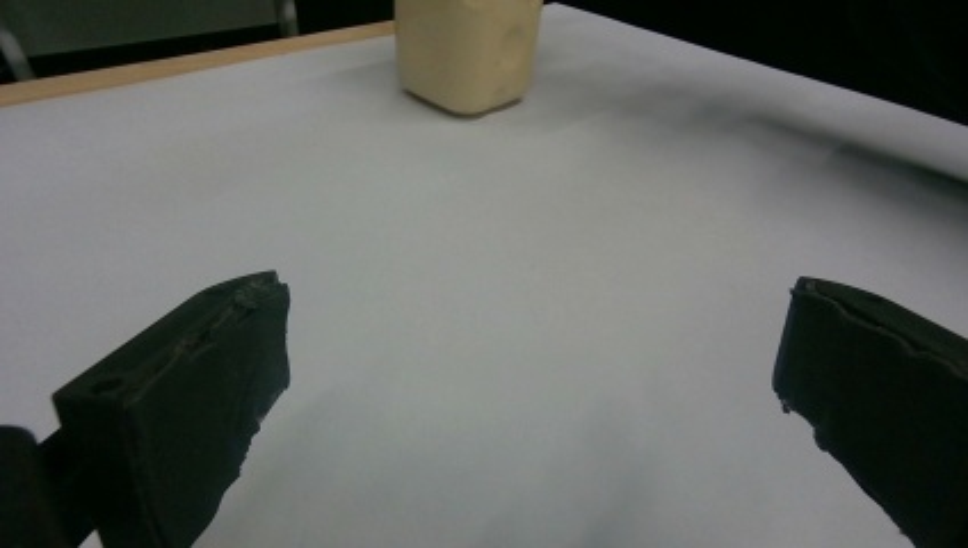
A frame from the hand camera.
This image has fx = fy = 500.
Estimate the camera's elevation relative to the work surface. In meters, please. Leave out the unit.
0.152
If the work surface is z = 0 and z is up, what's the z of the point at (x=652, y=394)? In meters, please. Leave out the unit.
0.000
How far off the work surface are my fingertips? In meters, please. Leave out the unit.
0.074
